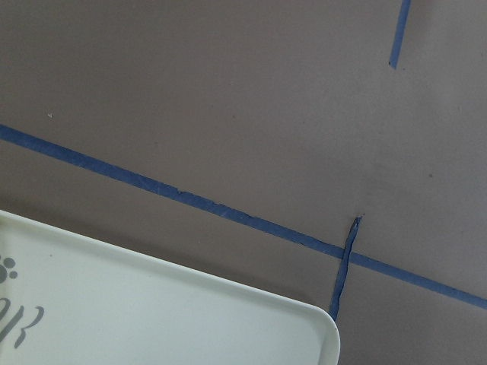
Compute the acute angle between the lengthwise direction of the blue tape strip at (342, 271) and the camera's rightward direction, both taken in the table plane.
72 degrees
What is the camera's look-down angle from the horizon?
70 degrees
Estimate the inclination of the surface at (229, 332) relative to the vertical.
90 degrees
